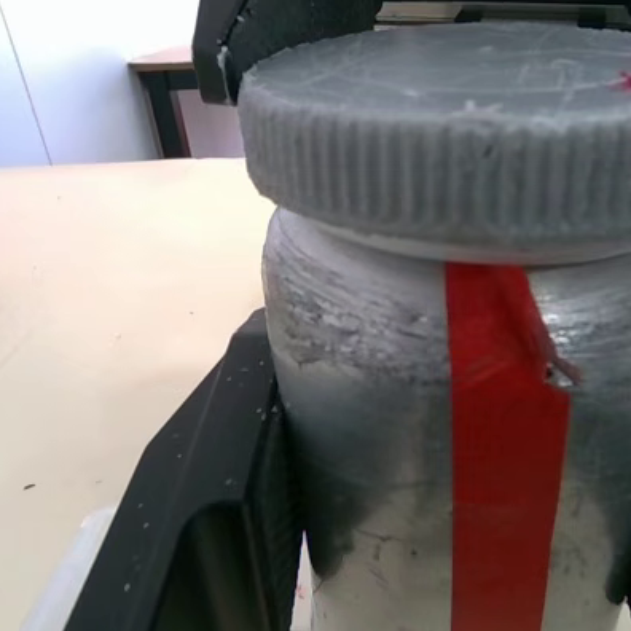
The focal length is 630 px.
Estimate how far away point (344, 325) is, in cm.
5.8
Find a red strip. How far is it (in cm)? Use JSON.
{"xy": [509, 416], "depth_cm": 5.6}
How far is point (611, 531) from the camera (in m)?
0.06
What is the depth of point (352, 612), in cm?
7.3
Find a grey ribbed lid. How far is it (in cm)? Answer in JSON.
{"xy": [520, 158], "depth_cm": 5.1}
